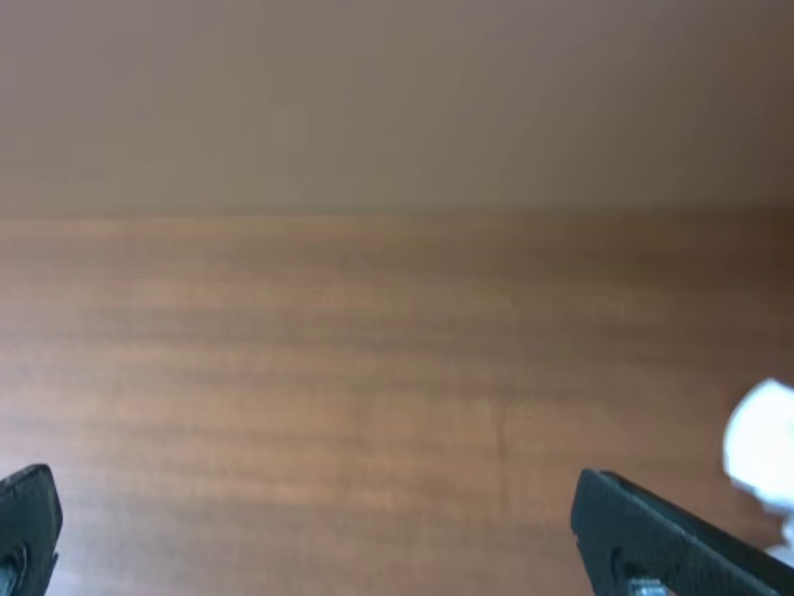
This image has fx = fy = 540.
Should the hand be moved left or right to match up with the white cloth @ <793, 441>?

Right

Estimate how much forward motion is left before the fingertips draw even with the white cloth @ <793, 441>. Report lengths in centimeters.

~21.5 centimetres

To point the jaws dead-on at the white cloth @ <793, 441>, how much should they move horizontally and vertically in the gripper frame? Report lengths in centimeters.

31.1 centimetres to the right and 16.5 centimetres down

